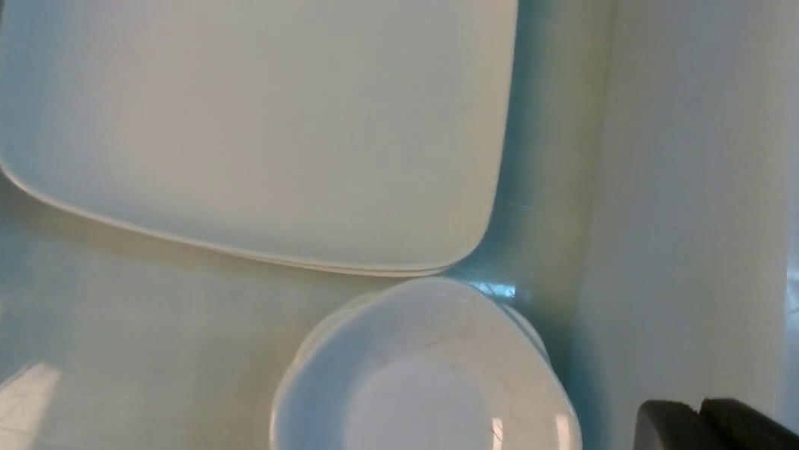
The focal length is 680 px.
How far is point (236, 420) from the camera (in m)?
0.34
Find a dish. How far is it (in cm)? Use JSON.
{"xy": [426, 440], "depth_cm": 32.6}
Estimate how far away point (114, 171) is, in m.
0.32
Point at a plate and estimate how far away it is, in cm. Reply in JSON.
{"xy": [268, 130], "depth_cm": 34.0}
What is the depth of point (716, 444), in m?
0.10
